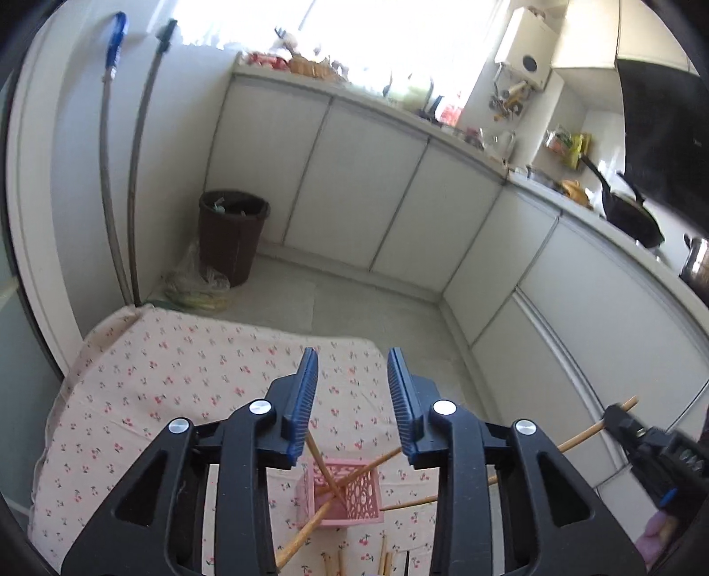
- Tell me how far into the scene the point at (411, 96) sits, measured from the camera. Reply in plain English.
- The estimated depth of the point at (411, 96) from the camera is 116.2 centimetres.
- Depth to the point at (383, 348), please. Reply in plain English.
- The camera is separated from the point at (383, 348) by 100.6 centimetres.
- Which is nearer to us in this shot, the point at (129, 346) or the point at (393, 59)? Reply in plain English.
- Between the point at (129, 346) and the point at (393, 59), the lens is nearest to the point at (129, 346).
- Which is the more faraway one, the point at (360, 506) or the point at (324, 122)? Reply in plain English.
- Depth comparison of the point at (360, 506) and the point at (324, 122): the farther is the point at (324, 122).
